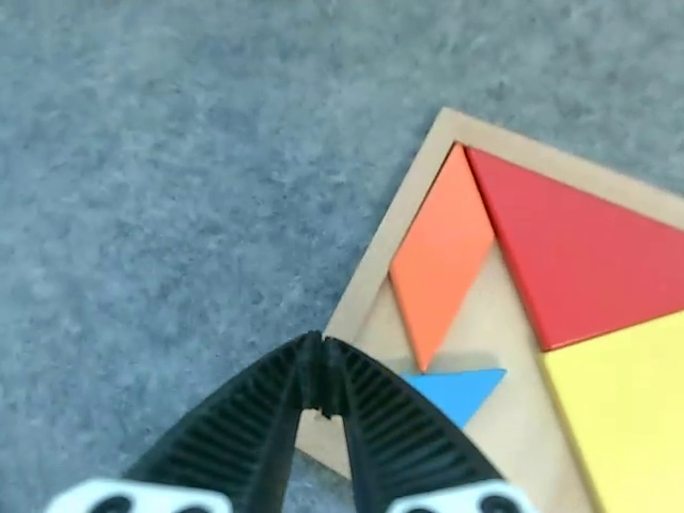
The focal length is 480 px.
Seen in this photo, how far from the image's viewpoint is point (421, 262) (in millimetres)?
153

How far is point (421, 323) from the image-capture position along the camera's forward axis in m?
0.148

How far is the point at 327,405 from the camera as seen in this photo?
115mm

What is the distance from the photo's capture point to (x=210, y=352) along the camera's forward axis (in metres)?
0.168

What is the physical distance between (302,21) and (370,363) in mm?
144

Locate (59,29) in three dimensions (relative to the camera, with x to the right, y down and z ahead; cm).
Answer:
(-12.8, -9.9, 21.0)

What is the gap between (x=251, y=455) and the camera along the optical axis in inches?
3.33

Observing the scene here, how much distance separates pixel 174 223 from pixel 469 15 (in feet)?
0.440

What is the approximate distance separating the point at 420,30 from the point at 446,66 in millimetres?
18

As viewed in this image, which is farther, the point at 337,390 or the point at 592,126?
the point at 592,126

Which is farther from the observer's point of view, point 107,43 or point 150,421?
point 107,43

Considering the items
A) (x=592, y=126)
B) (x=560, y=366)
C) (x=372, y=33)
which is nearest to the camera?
(x=560, y=366)

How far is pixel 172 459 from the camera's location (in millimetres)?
81

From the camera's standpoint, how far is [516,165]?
15.4 cm

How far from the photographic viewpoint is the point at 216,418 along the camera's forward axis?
9.1 cm

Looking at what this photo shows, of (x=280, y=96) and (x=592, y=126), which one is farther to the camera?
(x=280, y=96)

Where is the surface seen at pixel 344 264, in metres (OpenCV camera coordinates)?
(-0.003, 0.003, 0.167)

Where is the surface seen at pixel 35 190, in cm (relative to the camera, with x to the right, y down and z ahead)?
(-12.8, -2.7, 19.4)

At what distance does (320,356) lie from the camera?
11.7 cm

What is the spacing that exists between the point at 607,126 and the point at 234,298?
14.0 centimetres

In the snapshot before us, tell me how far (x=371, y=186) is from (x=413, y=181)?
0.018m

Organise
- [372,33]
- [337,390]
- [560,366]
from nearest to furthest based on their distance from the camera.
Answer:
[337,390]
[560,366]
[372,33]

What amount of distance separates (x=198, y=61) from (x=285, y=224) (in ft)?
0.262
